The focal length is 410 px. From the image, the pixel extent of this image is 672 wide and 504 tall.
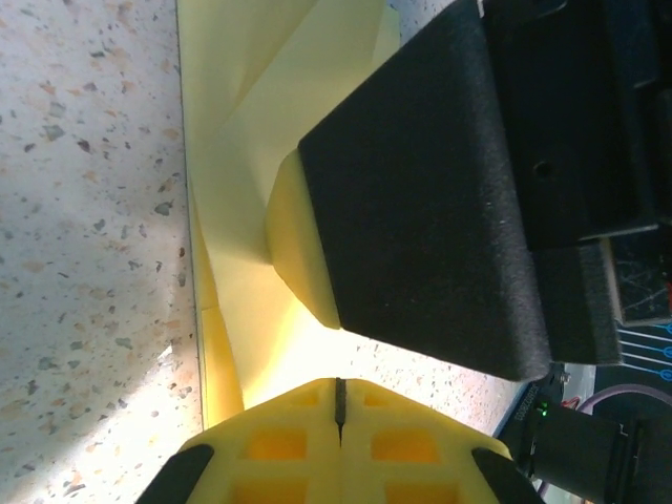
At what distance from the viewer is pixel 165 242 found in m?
0.099

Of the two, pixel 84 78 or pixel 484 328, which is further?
pixel 84 78

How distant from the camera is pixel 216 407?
11.5cm

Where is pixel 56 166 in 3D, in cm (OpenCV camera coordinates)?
(-5.6, -1.7, 8.0)

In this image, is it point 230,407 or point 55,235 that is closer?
point 55,235

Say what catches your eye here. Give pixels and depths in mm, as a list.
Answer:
- creased paper (242, 158): 112 mm

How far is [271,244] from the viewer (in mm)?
118

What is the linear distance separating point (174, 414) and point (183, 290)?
3.3cm

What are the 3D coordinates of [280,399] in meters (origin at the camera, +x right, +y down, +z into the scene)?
(-0.011, 0.029, 0.079)

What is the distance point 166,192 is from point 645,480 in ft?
1.117

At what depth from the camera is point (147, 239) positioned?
9.6 centimetres

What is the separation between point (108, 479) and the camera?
0.095 metres

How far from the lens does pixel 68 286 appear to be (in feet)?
0.277

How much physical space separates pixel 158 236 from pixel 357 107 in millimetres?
59

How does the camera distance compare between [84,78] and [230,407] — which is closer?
[84,78]

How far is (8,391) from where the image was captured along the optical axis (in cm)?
7.9

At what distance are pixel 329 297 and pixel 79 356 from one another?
5.6cm

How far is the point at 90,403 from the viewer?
0.090 m
